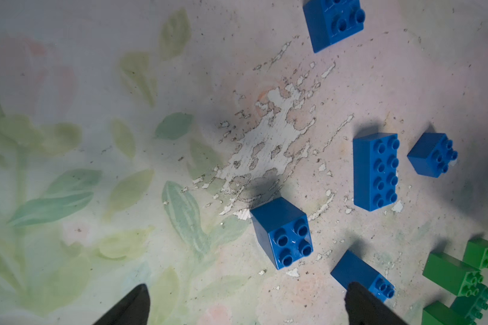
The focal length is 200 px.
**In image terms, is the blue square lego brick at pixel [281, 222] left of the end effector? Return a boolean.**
False

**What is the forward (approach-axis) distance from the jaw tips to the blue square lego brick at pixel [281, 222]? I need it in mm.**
Roughly 49 mm ahead of the tips.

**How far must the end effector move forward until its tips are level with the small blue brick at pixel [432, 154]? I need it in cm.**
Still 12.4 cm.

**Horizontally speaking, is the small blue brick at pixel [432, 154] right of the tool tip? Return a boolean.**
True

